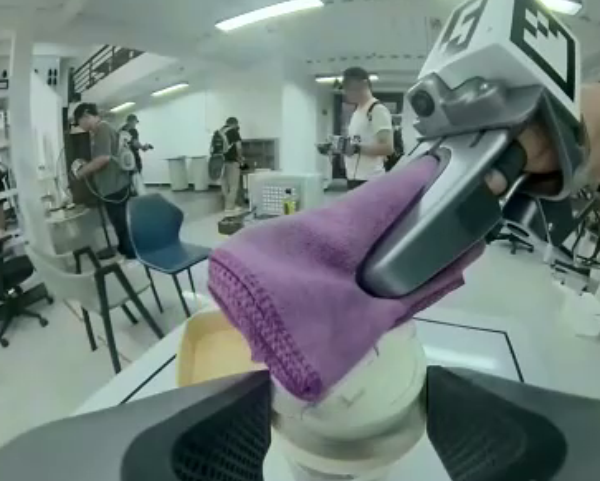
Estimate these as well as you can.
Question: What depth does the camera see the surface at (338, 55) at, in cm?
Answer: 429.9 centimetres

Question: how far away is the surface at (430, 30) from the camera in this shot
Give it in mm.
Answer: 2801 millimetres

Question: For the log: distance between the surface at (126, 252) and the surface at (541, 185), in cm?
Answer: 363.1 centimetres

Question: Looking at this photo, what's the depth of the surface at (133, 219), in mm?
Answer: 1625 millimetres

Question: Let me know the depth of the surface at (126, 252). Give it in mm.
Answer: 2906 millimetres

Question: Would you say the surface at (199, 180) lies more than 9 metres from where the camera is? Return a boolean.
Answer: false

